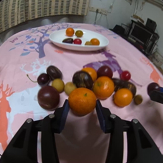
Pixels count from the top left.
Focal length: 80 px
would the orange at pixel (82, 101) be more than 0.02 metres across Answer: Yes.
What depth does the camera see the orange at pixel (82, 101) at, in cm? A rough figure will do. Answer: Close to 10 centimetres.
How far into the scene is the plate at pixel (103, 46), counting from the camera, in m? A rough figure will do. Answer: About 0.24 metres.
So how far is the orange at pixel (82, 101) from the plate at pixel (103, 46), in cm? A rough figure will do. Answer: About 21 centimetres apart.
